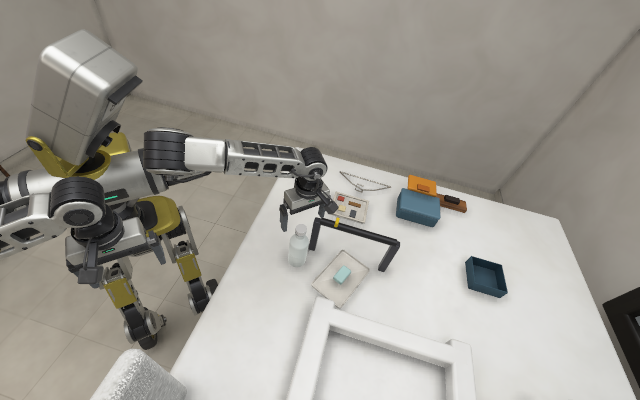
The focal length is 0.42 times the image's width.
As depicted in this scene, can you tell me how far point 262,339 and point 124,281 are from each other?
0.612m

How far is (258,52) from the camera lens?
234.7cm

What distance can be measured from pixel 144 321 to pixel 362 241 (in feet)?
3.002

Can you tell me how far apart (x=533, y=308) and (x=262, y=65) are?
2437 millimetres

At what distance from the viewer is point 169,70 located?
8.817 ft

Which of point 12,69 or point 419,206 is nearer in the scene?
point 419,206

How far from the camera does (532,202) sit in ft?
7.085

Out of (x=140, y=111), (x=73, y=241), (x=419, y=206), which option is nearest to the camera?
(x=73, y=241)

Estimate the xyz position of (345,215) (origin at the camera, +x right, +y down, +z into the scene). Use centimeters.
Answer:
(10.0, 6.1, 110.4)

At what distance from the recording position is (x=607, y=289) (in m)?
1.416

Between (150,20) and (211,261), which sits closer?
(211,261)

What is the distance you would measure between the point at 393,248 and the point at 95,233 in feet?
2.356

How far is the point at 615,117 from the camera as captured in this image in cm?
165.4

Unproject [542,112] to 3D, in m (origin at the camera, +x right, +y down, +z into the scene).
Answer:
(1.671, -0.657, 2.113)

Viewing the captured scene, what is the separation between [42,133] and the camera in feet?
1.794

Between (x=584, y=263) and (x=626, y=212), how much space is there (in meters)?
0.337

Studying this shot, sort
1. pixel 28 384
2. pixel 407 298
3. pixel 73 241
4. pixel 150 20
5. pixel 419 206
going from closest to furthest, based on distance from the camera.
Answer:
pixel 73 241 → pixel 407 298 → pixel 419 206 → pixel 28 384 → pixel 150 20

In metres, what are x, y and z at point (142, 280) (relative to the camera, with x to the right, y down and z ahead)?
(-1.085, 0.492, 1.719)

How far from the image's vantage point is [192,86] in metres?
2.747

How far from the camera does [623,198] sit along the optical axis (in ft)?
4.817

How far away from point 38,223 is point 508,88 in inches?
101.44

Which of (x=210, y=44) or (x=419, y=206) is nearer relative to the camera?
(x=419, y=206)

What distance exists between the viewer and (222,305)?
2.690 feet
